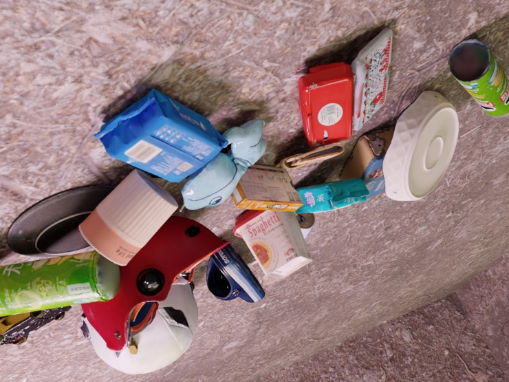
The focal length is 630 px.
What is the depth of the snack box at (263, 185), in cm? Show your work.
Edges: (232, 196), (301, 198)
True span ≈ 11.2 cm
Span in the image = √((301 - 232)² + (198 - 196)²) = 69 px
Depth = focal length · true span / span in the image = 630 · 11.2 / 69 = 102.3 cm
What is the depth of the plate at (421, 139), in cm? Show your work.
Edges: (439, 92), (401, 201)
True span ≈ 20.2 cm
Span in the image = √((439 - 401)² + (201 - 92)²) = 115 px
Depth = focal length · true span / span in the image = 630 · 20.2 / 115 = 110.7 cm
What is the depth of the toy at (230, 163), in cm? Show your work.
Edges: (262, 120), (189, 209)
True span ≈ 16.3 cm
Span in the image = √((262 - 189)² + (209 - 120)²) = 115 px
Depth = focal length · true span / span in the image = 630 · 16.3 / 115 = 89.3 cm
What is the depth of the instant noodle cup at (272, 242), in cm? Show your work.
Edges: (248, 210), (287, 276)
True span ≈ 14.4 cm
Span in the image = √((287 - 248)² + (276 - 210)²) = 77 px
Depth = focal length · true span / span in the image = 630 · 14.4 / 77 = 117.8 cm
